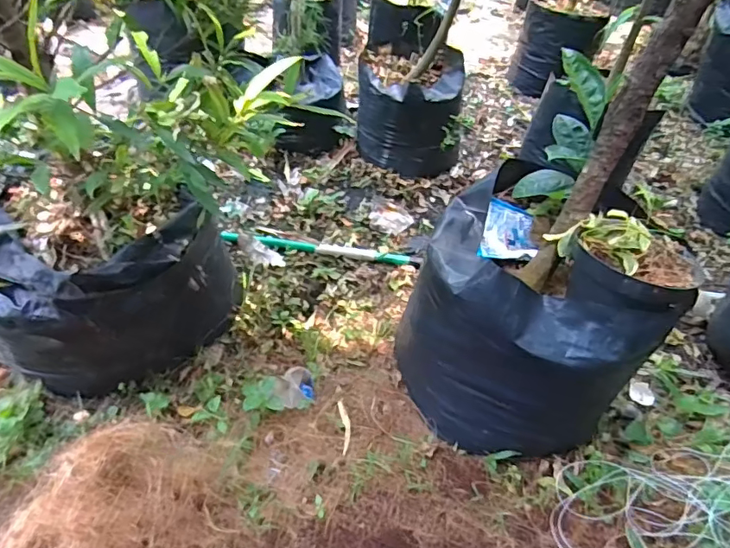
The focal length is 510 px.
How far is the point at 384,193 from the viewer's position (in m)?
1.287

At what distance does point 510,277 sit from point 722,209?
0.973 m

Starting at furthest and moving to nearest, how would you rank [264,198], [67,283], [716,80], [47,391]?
1. [716,80]
2. [264,198]
3. [47,391]
4. [67,283]

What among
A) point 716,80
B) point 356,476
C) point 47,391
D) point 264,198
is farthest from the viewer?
point 716,80

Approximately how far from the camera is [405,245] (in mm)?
1129

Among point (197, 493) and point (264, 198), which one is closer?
point (197, 493)

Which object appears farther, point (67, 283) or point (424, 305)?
point (424, 305)

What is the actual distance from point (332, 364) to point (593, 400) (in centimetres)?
40.1

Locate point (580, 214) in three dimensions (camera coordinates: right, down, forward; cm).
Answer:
(27.2, -7.5, 64.9)

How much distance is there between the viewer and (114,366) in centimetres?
76.9

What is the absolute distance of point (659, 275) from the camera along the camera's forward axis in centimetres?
61.6

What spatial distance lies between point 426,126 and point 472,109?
0.497m

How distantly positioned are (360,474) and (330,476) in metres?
0.043

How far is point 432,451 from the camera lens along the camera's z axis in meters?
0.764

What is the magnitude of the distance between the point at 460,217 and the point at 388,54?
79.5 cm

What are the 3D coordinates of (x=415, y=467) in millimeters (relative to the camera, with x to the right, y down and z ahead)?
(73, 279, 742)

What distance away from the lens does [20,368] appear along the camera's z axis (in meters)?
0.767

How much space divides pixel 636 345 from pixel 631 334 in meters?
0.024

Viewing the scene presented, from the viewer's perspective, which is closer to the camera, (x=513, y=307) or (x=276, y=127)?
(x=513, y=307)

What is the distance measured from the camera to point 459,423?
2.454ft

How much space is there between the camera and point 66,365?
74.7 centimetres

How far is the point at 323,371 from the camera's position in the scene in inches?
33.39

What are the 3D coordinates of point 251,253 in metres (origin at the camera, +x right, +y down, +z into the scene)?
(-0.236, -0.042, 1.069)
